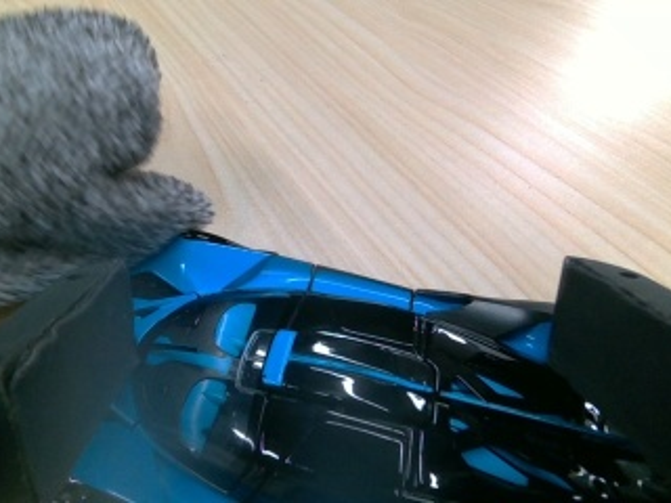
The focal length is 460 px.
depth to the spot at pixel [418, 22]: 0.250 m
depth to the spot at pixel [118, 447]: 0.077 m
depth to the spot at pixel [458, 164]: 0.176 m
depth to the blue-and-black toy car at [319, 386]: 0.081 m
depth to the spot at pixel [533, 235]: 0.155 m
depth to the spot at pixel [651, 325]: 0.068 m
